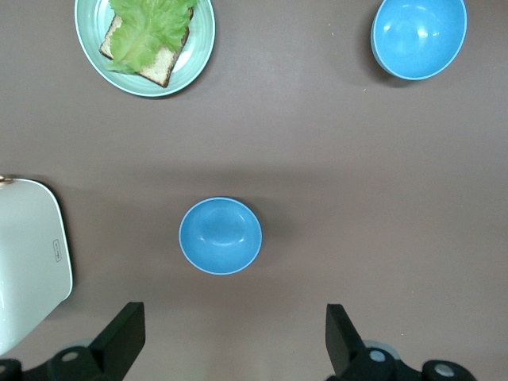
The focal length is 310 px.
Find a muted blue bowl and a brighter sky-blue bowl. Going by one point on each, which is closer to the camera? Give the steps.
Muted blue bowl: pixel (220, 235), depth ≈ 53.9 cm
Brighter sky-blue bowl: pixel (418, 36), depth ≈ 46.7 cm
Compare the depths: 46.7 < 53.9
Closer: brighter sky-blue bowl
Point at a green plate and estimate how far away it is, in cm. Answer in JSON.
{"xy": [202, 48], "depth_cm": 45.9}
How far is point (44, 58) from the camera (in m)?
0.463
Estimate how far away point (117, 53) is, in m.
0.438
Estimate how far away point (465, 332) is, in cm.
62.4
